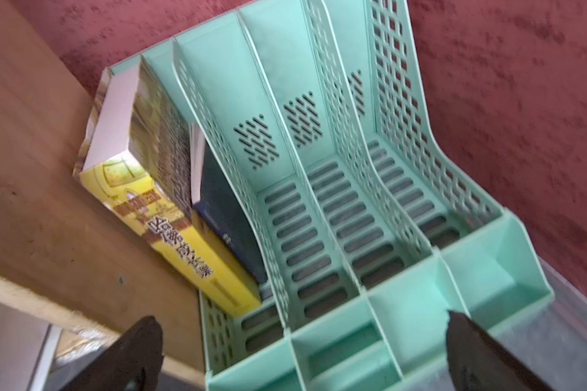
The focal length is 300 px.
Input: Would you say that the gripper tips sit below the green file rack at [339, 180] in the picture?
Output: Yes.
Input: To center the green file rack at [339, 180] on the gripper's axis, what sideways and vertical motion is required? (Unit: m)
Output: Right 0.063 metres and down 0.149 metres.
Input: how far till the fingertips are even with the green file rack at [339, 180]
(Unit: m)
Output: Approximately 0.364 metres.
